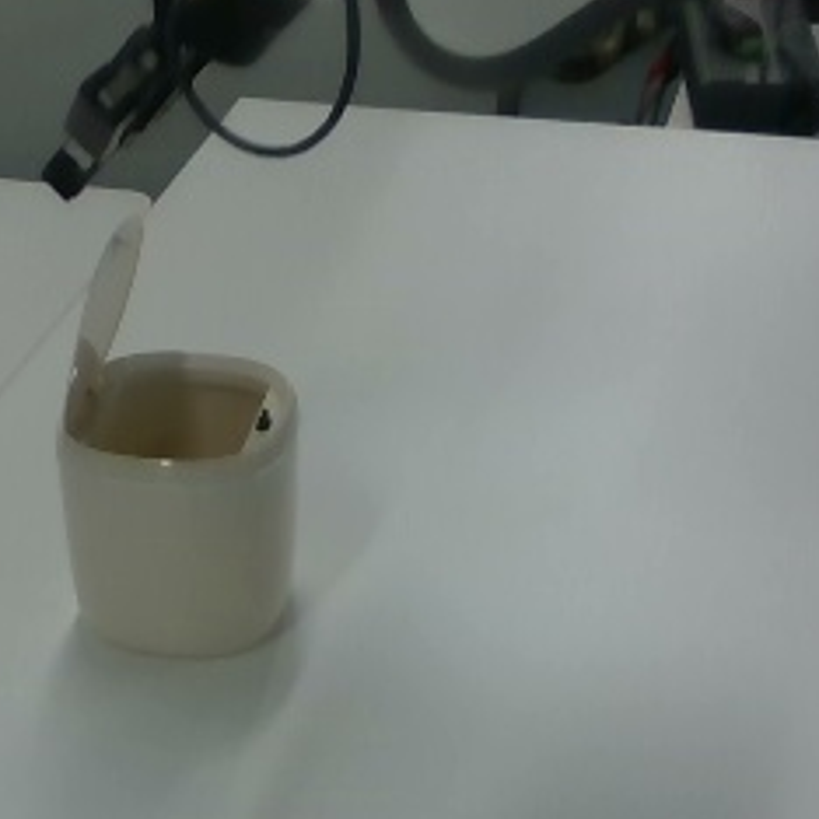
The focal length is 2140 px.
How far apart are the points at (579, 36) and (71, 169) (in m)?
0.321
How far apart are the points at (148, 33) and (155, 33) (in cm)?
0.4
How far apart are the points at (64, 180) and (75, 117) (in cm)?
5.6
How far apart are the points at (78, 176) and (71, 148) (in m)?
0.019
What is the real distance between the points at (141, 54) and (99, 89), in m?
0.028
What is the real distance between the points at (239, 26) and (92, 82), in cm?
7.6
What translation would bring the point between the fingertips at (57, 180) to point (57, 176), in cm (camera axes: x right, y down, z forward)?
0.0, 0.2, -1.6
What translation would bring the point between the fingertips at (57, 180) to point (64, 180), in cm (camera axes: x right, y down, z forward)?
0.4, 0.4, -1.7
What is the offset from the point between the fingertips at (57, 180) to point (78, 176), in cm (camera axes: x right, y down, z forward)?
1.1, 0.1, -1.4
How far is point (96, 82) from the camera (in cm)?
104.1
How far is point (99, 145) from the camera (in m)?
1.079
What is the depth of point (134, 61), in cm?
104.6
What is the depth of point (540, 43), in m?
0.885
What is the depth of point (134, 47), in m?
1.042
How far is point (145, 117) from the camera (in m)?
1.085
